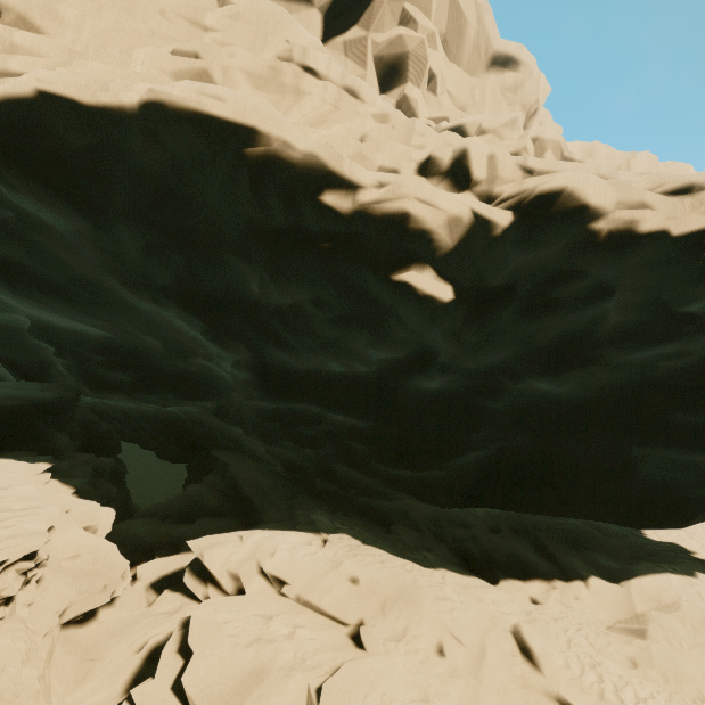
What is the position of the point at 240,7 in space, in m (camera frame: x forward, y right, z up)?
(10.07, -3.13, 9.67)

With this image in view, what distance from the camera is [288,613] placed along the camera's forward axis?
6533 millimetres

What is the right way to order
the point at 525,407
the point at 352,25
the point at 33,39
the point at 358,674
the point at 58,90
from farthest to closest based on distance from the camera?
1. the point at 352,25
2. the point at 525,407
3. the point at 33,39
4. the point at 58,90
5. the point at 358,674

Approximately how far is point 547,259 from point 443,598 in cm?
693

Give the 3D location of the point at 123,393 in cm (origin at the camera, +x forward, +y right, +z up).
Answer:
(1262, -798, -142)

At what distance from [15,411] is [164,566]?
20.6 feet

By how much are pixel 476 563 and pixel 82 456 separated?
1239 centimetres

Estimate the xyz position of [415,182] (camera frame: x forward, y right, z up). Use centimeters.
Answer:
(602, 104, 281)

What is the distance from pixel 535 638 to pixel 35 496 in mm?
8836

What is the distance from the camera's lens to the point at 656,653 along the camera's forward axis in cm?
665

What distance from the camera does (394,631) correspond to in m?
6.36

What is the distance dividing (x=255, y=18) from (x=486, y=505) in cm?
1599

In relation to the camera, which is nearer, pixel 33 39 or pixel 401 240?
pixel 401 240

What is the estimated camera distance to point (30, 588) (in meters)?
5.00

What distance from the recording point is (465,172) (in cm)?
780

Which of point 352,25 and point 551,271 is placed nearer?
point 551,271

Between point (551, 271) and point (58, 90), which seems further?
point (551, 271)

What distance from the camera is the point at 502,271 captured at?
7.46 meters

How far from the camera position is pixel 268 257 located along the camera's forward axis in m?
6.91

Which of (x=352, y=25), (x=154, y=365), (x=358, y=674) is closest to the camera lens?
(x=358, y=674)

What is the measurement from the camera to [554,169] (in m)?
7.56

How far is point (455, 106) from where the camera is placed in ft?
68.0

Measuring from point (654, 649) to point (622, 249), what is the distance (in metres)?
7.26
